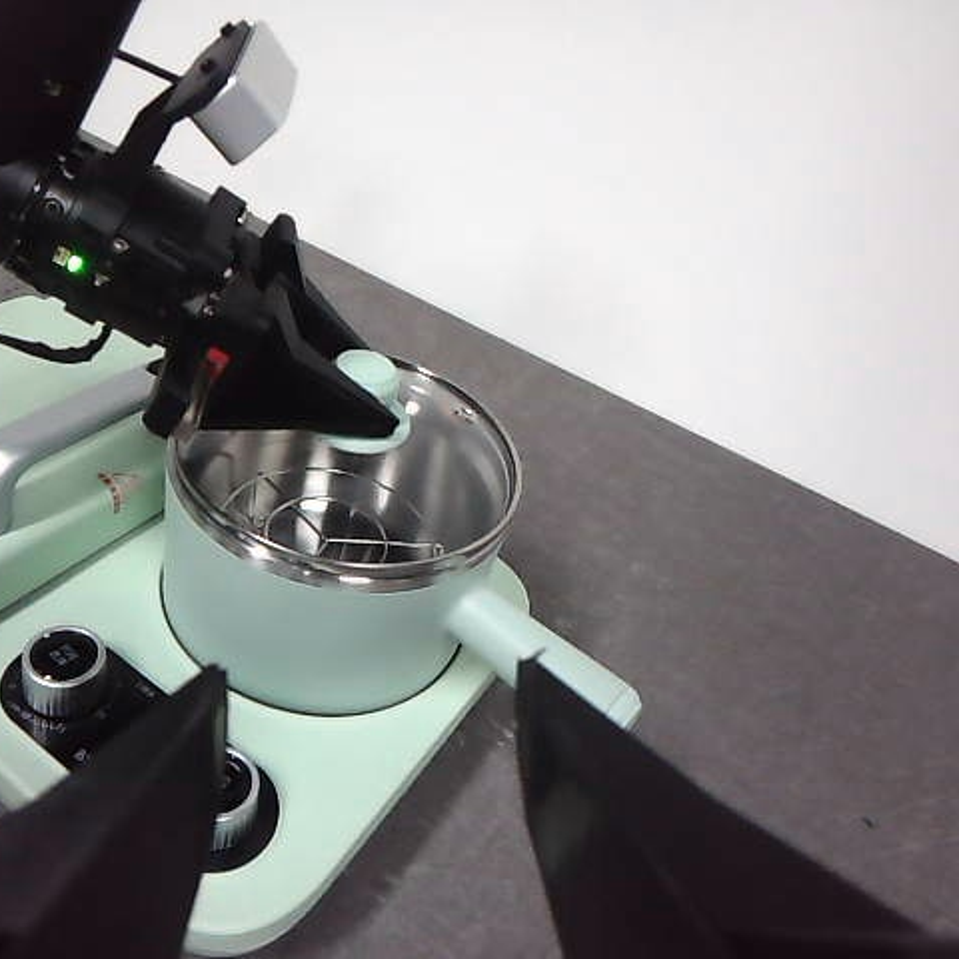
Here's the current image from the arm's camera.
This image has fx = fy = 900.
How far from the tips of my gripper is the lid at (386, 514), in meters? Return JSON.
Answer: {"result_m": 0.329}
